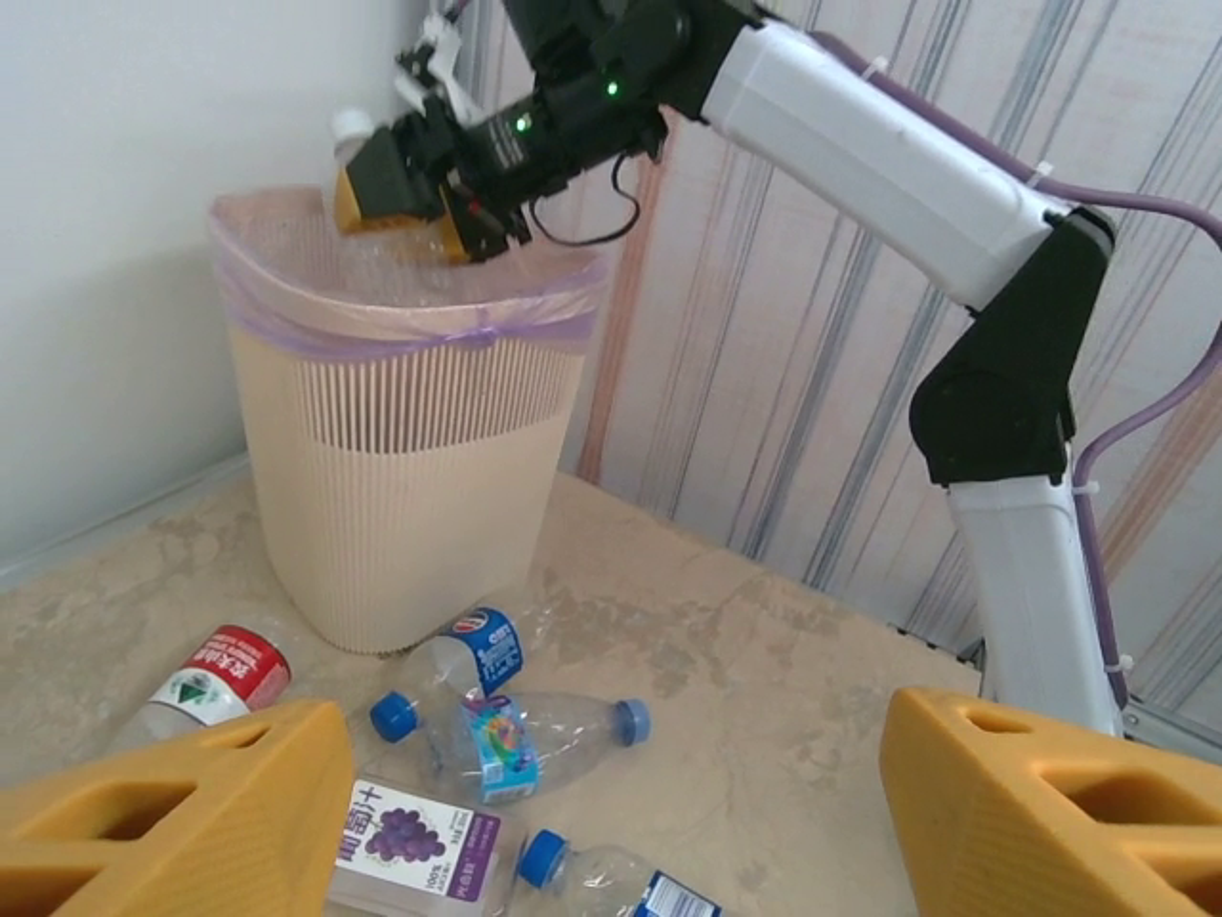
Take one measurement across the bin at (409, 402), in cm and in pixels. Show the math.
Actual size ~ 23.1 cm
Edge pixels: (240, 398), (555, 470)
Size in pixels = sqrt((555 - 240)**2 + (470 - 398)**2) = 323 px
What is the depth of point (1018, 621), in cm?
39.0
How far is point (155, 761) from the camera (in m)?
0.07
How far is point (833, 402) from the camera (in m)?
0.74
